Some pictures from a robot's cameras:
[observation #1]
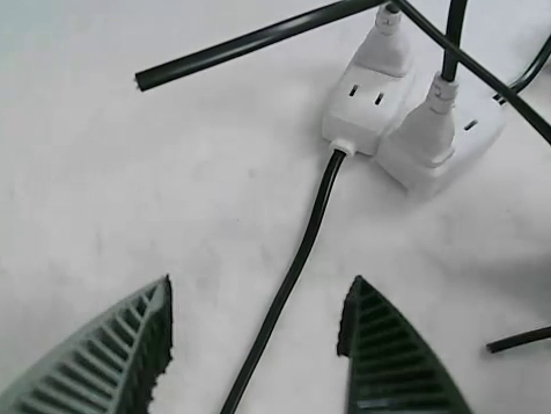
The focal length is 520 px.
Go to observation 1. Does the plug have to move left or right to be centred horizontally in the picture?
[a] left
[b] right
[a] left
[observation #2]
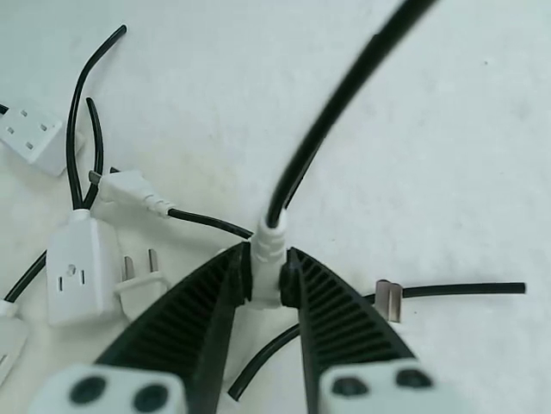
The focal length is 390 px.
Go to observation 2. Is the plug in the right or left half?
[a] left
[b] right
[a] left
